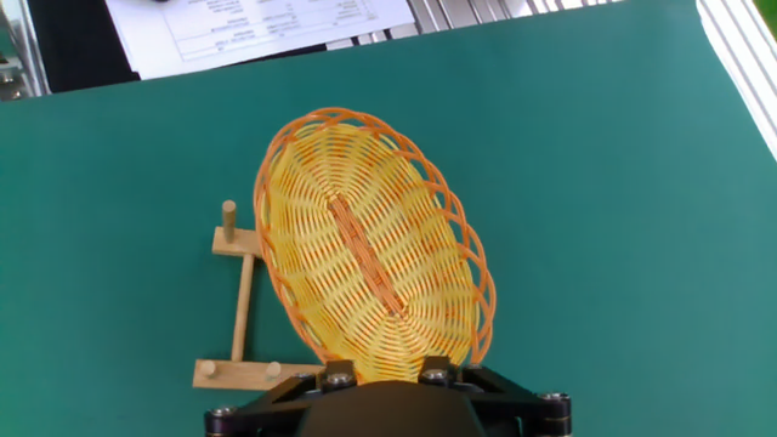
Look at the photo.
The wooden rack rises 42 mm from the work surface.
